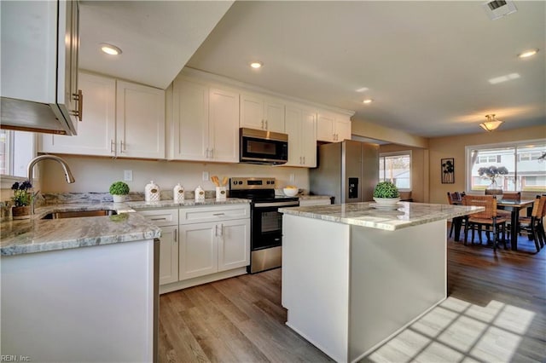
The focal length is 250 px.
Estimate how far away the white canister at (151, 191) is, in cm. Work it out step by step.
Edges: (152, 180), (152, 202)
Physical span ≈ 23.6 cm
Apparent span = 202 − 180 = 22 px
Distance from the camera = focal length × physical span / apparent span = 250 × 23.6 / 22 = 268.2 cm
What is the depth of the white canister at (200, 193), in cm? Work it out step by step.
Edges: (199, 185), (199, 202)
Physical span ≈ 20.6 cm
Apparent span = 202 − 185 = 17 px
Distance from the camera = focal length × physical span / apparent span = 250 × 20.6 / 17 = 302.9 cm
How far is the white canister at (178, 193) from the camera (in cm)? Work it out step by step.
Edges: (178, 183), (178, 203)
Physical span ≈ 23.0 cm
Apparent span = 203 − 183 = 20 px
Distance from the camera = focal length × physical span / apparent span = 250 × 23.0 / 20 = 287.5 cm
